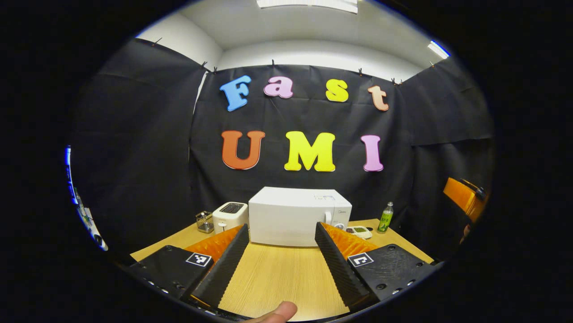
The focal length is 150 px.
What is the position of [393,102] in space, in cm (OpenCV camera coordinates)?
(88.8, -56.2, 81.7)

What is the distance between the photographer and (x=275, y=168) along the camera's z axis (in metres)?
0.935

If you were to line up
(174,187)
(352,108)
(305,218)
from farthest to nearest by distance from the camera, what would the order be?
(352,108) > (174,187) > (305,218)

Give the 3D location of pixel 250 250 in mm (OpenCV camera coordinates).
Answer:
(-140, 402, 470)

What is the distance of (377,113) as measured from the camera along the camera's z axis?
86.5 cm

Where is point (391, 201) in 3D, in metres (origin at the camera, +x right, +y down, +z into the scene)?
(0.796, 0.323, 0.826)

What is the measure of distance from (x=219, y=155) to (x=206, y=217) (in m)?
0.511

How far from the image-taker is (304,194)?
0.651 meters

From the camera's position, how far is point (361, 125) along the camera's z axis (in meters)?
0.886

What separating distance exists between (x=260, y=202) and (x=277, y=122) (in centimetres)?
65.2

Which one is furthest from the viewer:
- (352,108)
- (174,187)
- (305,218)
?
(352,108)

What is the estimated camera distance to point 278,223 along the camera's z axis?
0.509m

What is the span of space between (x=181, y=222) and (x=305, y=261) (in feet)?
3.091

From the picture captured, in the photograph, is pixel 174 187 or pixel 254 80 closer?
pixel 174 187

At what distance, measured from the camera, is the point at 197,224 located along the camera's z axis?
21.87 inches

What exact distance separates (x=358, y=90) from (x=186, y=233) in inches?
60.74

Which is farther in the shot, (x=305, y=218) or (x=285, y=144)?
(x=285, y=144)

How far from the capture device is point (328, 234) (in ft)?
0.338

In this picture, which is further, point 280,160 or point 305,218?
point 280,160

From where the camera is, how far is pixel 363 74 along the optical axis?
889 millimetres

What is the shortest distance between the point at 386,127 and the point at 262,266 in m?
1.176

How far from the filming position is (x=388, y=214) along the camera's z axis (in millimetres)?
547

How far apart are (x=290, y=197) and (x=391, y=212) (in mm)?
537
